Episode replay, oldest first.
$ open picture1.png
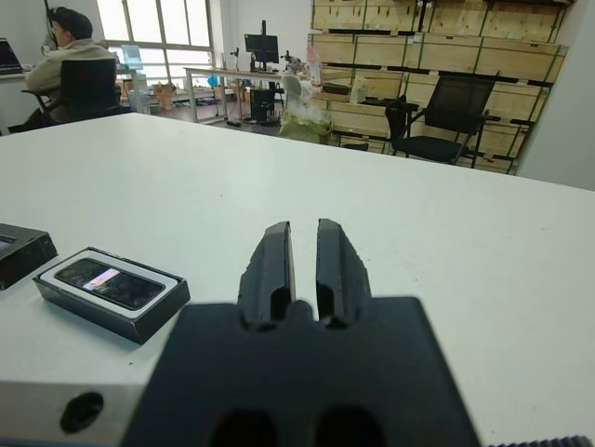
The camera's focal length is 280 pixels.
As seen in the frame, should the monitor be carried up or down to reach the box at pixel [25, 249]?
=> down
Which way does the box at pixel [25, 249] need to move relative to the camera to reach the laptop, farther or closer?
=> farther
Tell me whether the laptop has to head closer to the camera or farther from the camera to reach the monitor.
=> farther
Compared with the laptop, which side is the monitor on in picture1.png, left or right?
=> right
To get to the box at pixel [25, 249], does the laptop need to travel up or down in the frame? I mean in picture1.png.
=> down
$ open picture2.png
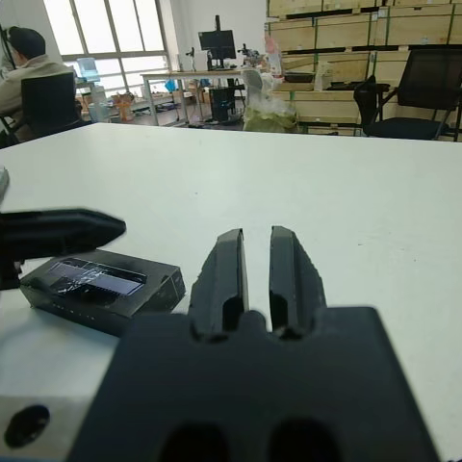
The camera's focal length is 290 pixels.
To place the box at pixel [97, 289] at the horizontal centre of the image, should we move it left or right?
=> right
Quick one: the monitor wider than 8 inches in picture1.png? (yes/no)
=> yes
